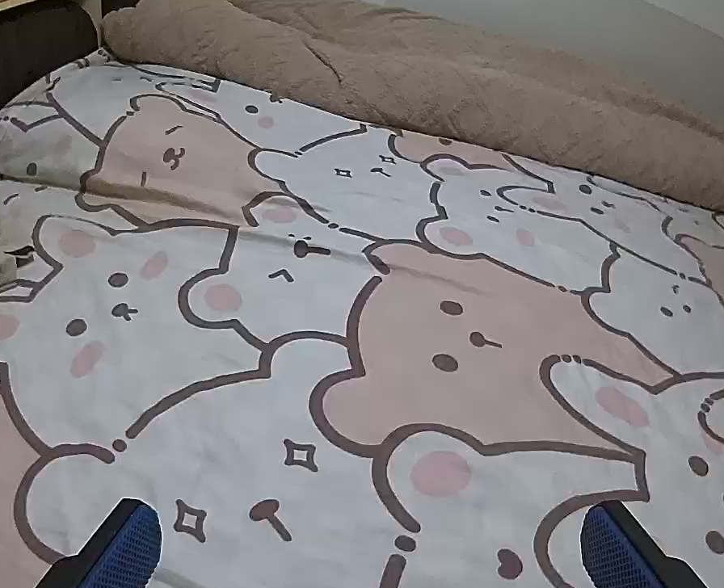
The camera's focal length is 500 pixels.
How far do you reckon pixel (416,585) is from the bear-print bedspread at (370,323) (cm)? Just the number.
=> 26.4
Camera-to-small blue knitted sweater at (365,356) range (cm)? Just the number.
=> not in view
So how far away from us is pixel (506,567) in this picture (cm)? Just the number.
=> 29.3
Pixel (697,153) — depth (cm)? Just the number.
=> 85.7
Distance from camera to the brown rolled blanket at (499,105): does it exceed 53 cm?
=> yep
